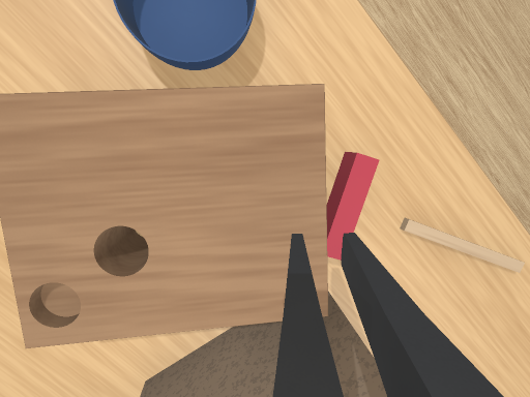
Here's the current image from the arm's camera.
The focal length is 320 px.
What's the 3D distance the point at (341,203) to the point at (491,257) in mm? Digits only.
150
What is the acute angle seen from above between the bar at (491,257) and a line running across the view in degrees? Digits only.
21
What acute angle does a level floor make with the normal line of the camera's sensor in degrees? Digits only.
78
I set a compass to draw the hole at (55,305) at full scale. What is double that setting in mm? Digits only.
26
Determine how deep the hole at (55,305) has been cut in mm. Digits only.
11
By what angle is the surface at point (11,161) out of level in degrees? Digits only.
0
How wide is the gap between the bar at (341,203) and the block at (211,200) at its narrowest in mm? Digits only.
9
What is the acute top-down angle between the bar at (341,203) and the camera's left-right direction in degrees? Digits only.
73
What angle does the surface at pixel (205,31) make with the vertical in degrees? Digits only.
90
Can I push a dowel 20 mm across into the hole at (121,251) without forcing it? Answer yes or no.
yes
